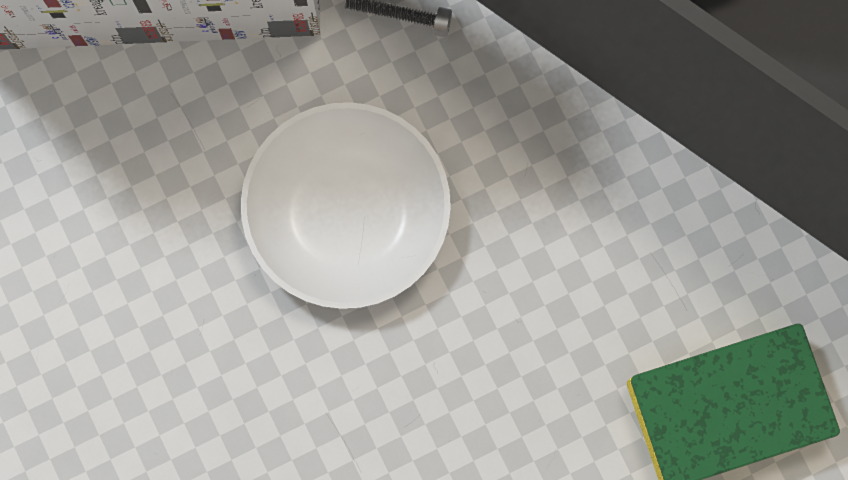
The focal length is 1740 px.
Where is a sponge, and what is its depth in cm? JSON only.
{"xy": [733, 406], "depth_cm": 86.2}
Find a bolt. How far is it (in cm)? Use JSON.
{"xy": [419, 17], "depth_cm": 91.0}
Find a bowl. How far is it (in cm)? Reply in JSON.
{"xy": [345, 205], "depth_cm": 90.0}
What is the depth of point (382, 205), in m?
0.900
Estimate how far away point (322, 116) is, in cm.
89.2
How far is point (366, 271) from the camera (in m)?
0.892
